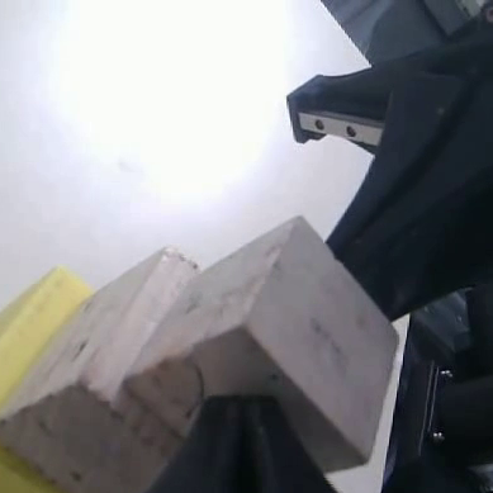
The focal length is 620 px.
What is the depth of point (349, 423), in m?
0.12
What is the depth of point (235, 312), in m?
0.12
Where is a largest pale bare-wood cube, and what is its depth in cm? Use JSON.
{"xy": [274, 322], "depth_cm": 11.8}
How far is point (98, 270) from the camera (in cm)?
37.9
